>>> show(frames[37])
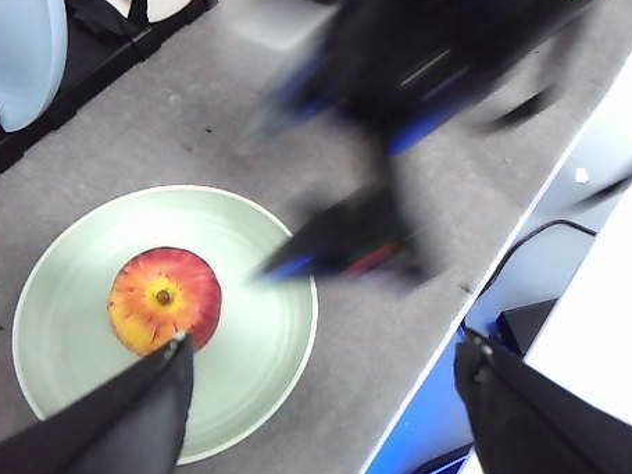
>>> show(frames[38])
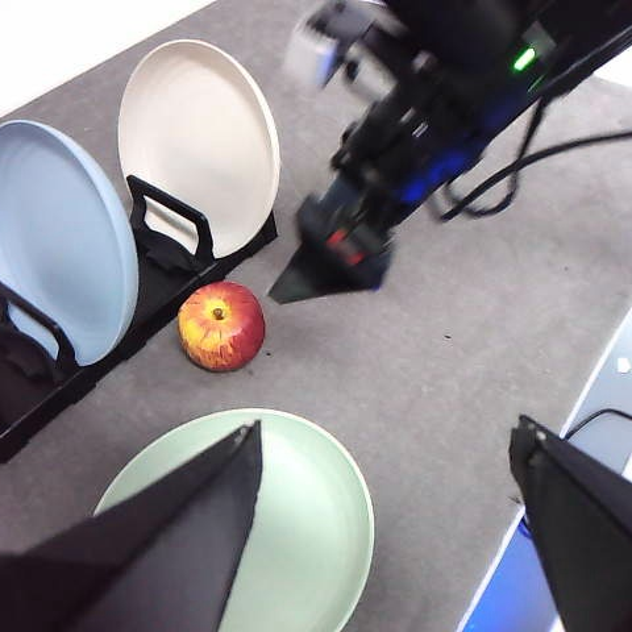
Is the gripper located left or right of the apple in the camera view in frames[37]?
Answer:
Right.
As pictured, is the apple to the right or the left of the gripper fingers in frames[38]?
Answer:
Left.
